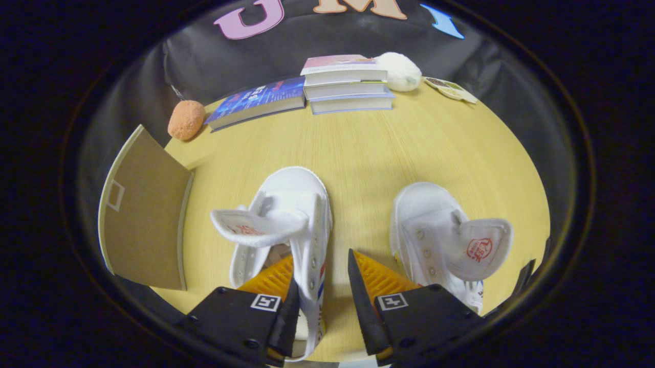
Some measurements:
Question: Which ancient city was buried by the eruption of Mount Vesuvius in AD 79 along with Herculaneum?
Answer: Pompeii

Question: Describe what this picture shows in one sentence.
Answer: A fisheye view from a gripper shows a pair of white shoes on a light wooden table, with books, a fluffy white ball and an orange lump towards the back and a brown box-like object on the left.

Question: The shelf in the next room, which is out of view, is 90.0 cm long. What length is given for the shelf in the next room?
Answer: The shelf in the next room is given as 90.0 cm long.

Question: I'd like the distance from the camera to the pale yellow wood-grain tabletop @ (358, 154). Answer in centimetres. Answer in JSON.
Answer: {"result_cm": 23.4}

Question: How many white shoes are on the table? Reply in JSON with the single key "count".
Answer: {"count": 2}

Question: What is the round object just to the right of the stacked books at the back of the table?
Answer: A fluffy white ball

